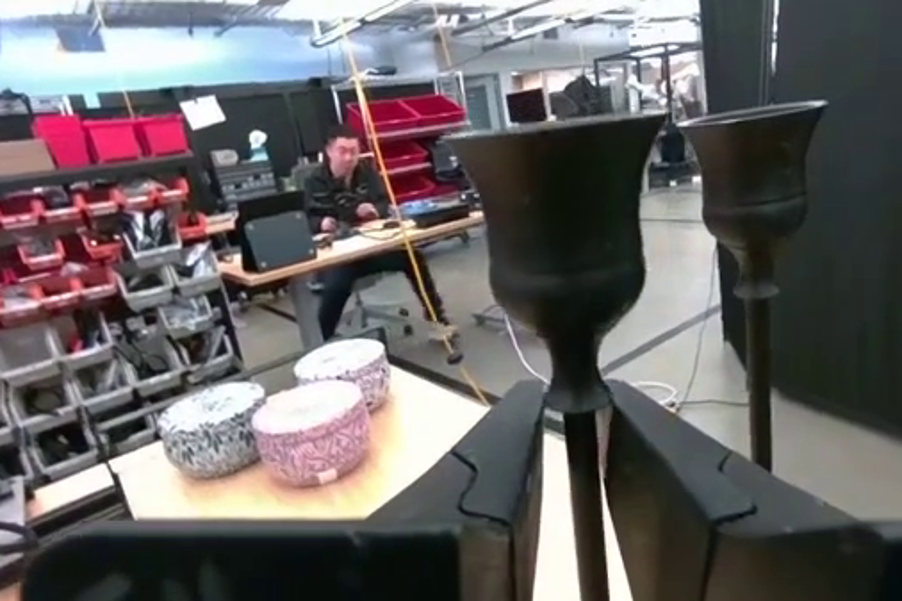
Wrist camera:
On which side, left or right, of the fingers is the candle stick holder at pixel (751, 141)?
Answer:
I'm going with right.
On which side, left or right, of the fingers is the patterned lid at pixel (209, 407)?
Answer:
I'm going with left.
Tell me whether the jaws would still fall short of the candle stick holder at pixel (751, 141) once pushed 0.64 inches along their axis.
Answer:
yes
